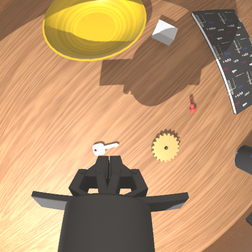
Quick one: fingertip distance to the key at x=102, y=148? 91 mm
If we only count the gripper's forward direction, how far is the book at x=233, y=56 from the fingertips? 164 mm
What's the spacing between the jaw tips and the bolt at x=192, y=106? 168 mm
How much farther forward along the gripper's axis is the gear at x=161, y=146 than the fingertips? 72 mm
